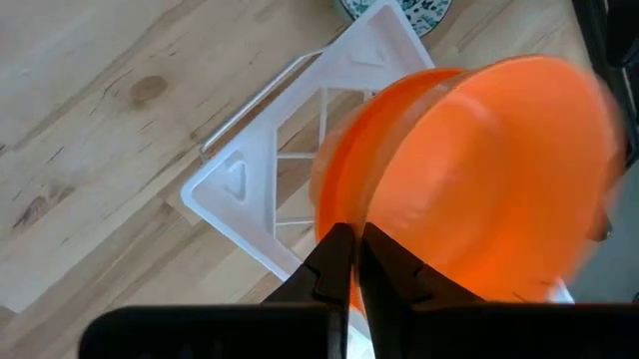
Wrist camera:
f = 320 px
camera to the spot at pixel (433, 286) distance pls
I need it in centimetres. Round it.
about 6 cm

If I drew a straight line from the spot at pixel (89, 41) to the spot at pixel (551, 219), how long would it be (centimetres)? Round it.
about 32 cm

Which of the two, the spot at pixel (562, 40) or the spot at pixel (89, 41), is further from the camera?
the spot at pixel (562, 40)

How far off is the spot at pixel (558, 75) from whoever took this picture (centimetres)? Round it.
about 11 cm

Range to the spot at pixel (115, 110) (centimetres)? Round it.
about 26 cm

How far off is the spot at pixel (551, 219) from whoever took this picture (centimetres)? Round it.
about 15 cm

